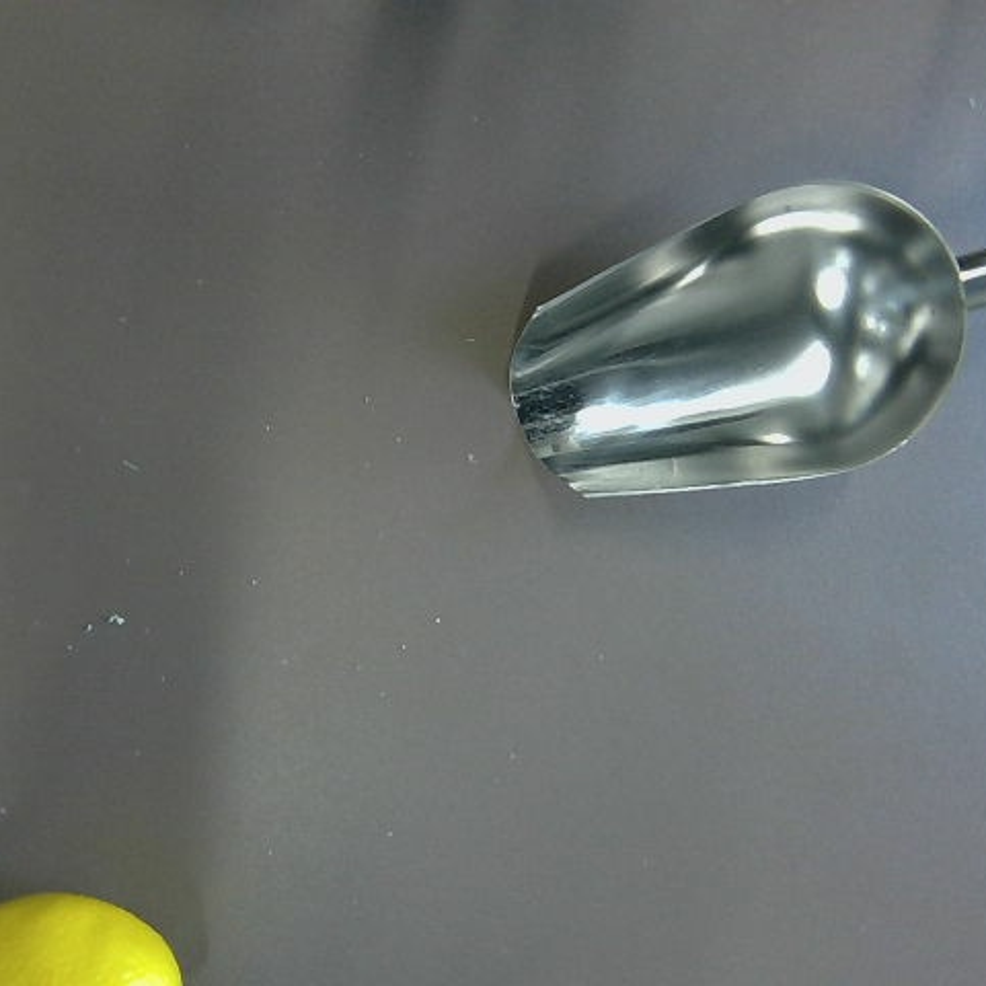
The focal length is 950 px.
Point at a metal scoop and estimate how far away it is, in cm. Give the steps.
Position in the image: (779, 344)
Edges: (539, 455), (985, 251)
Span in pixels = √((985 - 539)² + (455 - 251)²) = 490 px
True span ≈ 16.4 cm
Distance = focal length · true span / span in pixels = 950 · 16.4 / 490 = 31.8 cm
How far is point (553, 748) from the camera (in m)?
0.37
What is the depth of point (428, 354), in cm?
34.7
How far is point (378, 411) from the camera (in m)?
0.35
